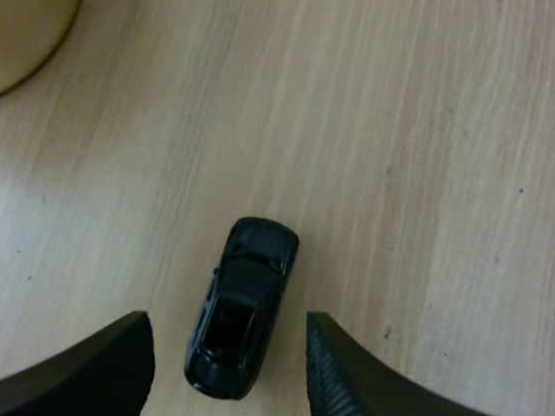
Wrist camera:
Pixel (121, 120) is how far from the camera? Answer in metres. 0.183 m
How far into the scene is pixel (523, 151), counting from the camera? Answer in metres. 0.163 m
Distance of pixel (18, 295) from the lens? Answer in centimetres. 17.0 cm
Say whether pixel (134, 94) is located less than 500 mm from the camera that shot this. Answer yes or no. yes
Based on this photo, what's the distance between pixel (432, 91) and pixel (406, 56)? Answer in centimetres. 2.0 cm
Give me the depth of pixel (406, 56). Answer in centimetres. 17.6 cm
